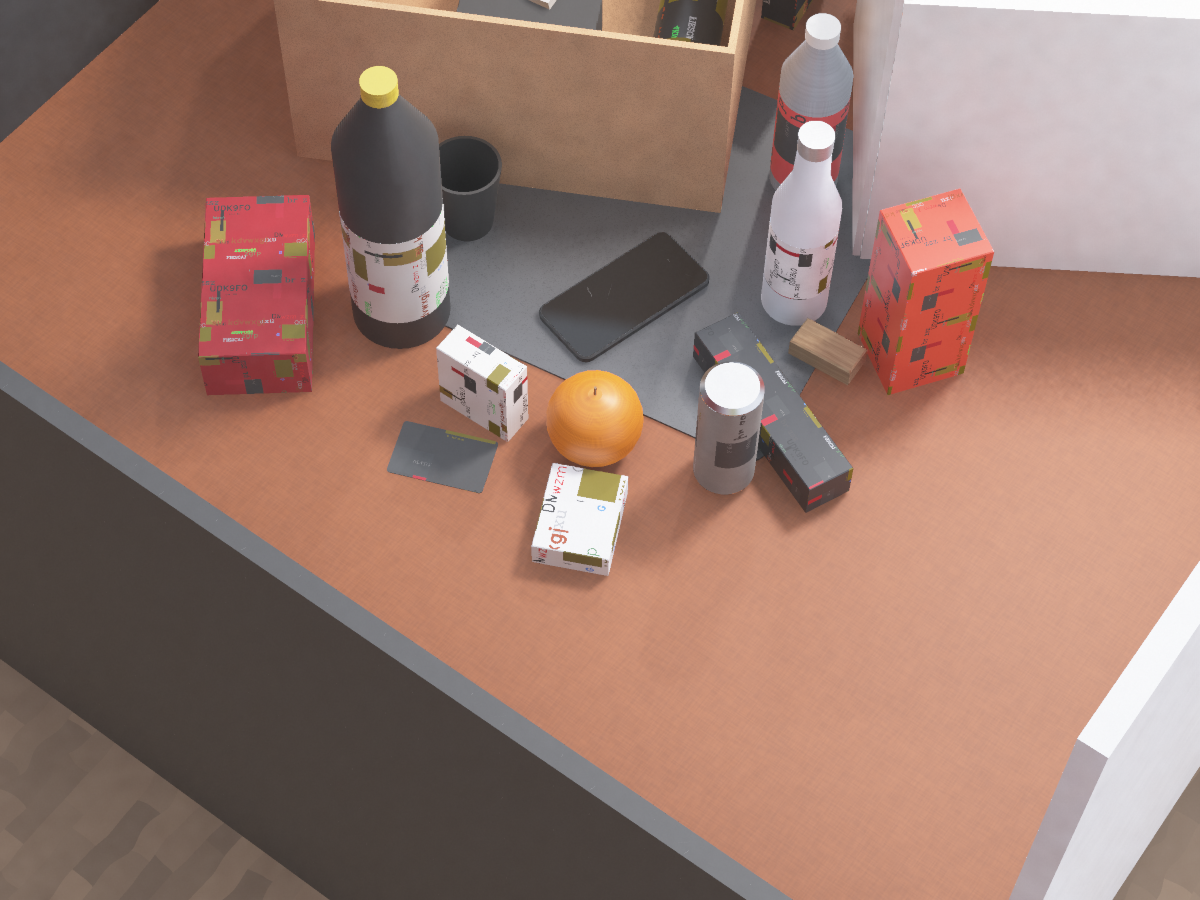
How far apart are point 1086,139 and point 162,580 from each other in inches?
34.35

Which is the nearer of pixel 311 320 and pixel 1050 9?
pixel 1050 9

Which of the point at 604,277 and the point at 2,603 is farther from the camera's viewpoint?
the point at 2,603

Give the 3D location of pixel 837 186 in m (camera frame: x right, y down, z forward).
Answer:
(0.221, -0.246, 2.229)

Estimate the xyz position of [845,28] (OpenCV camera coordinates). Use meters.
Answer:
(0.240, -0.411, 2.335)

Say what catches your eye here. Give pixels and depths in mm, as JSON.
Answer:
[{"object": "block", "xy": [827, 351], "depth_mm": 2104}, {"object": "can", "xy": [728, 427], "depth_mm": 1954}]

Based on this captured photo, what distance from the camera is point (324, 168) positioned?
2236mm

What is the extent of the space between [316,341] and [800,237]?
1.452 ft

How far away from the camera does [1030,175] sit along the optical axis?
2069 mm

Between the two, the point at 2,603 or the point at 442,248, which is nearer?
the point at 442,248

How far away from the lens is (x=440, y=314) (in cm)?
211.7

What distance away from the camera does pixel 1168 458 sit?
207.8cm

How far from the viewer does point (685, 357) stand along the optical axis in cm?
212.5

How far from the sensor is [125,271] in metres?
2.171

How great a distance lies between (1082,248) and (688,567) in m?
0.476

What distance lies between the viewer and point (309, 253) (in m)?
2.127

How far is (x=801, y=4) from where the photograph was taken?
231.7 cm

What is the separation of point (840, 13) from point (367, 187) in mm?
629
